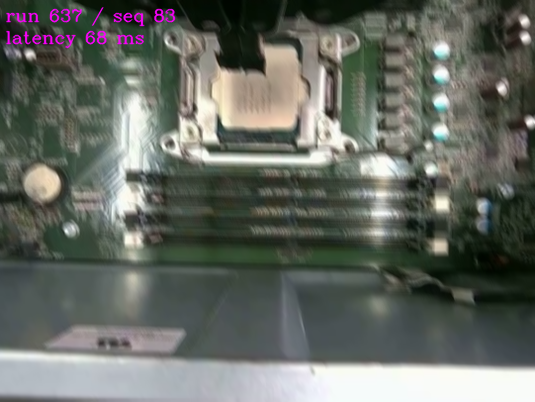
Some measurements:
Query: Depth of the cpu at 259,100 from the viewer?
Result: 7.9 inches or so.
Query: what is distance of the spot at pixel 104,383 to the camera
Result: It's about 2.3 inches away.
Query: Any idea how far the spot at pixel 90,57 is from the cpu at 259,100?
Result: roughly 3.8 inches
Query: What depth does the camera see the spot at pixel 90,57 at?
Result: Maybe 8.4 inches.
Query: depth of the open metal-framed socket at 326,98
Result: Approximately 8.0 inches.
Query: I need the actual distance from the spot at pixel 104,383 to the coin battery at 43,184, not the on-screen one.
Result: Around 7.1 inches, point to point.
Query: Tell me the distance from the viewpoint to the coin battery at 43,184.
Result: Approximately 8.1 inches.
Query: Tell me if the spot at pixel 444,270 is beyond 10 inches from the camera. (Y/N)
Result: N
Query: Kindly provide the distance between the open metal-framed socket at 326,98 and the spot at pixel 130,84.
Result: Close to 4.2 inches.
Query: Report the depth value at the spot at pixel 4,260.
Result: 8.0 inches.
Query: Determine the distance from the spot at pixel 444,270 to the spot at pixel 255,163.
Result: Around 4.5 inches, point to point.
